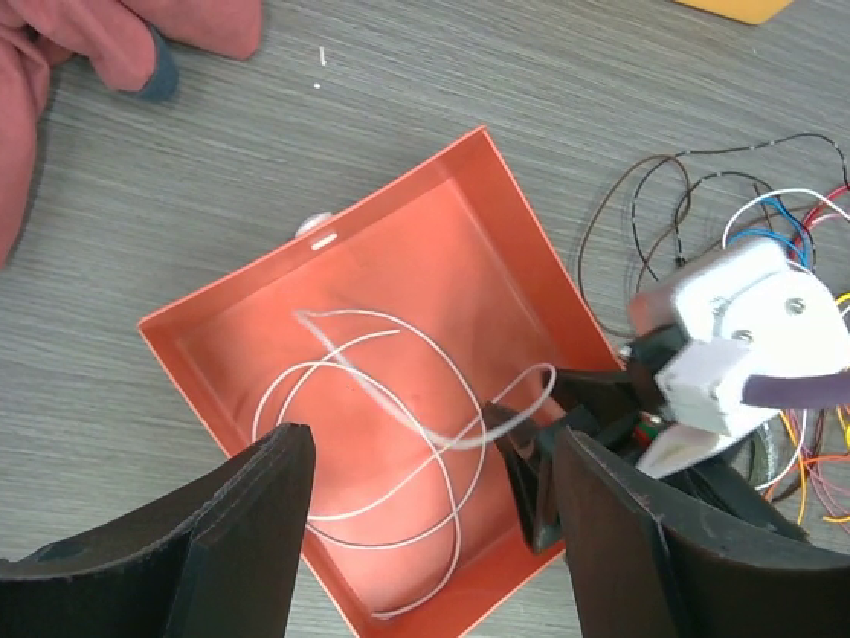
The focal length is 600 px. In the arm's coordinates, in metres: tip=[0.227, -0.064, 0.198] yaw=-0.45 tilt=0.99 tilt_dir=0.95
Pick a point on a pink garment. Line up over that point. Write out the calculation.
Pink garment: pixel (5, 61)
Where the gripper would land: (348, 433)
Error right in the picture ~ -0.156 m
Error up in the picture ~ 0.161 m
Picture right, in the arm's axes = (cos(yaw), sin(yaw)) = (cos(-0.45), sin(-0.45)) = (0.900, -0.435)
Picture up, in the arm's axes = (-sin(yaw), cos(yaw)) = (0.435, 0.900)
Move = error right * picture right + error up * picture up = -0.156 * (0.900, -0.435) + 0.161 * (0.435, 0.900) = (-0.070, 0.213) m
New position = tip + move = (0.227, -0.064) + (-0.070, 0.213) = (0.157, 0.149) m
Distance to move = sqrt((-0.070)**2 + 0.213**2) = 0.224 m
Lined up to begin with (within 0.02 m)? 0.224 >= 0.02, so no
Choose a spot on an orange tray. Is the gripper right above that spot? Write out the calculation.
Orange tray: pixel (446, 251)
Where the gripper would land: (348, 433)
Error right in the picture ~ 0.053 m
Error up in the picture ~ 0.103 m
Picture right, in the arm's axes = (cos(yaw), sin(yaw)) = (cos(-0.45), sin(-0.45)) = (0.900, -0.435)
Picture up, in the arm's axes = (-sin(yaw), cos(yaw)) = (0.435, 0.900)
Move = error right * picture right + error up * picture up = 0.053 * (0.900, -0.435) + 0.103 * (0.435, 0.900) = (0.093, 0.070) m
New position = tip + move = (0.227, -0.064) + (0.093, 0.070) = (0.320, 0.006) m
Distance to move = sqrt(0.093**2 + 0.070**2) = 0.116 m
Lined up (within 0.02 m)? 0.116 >= 0.02, so no
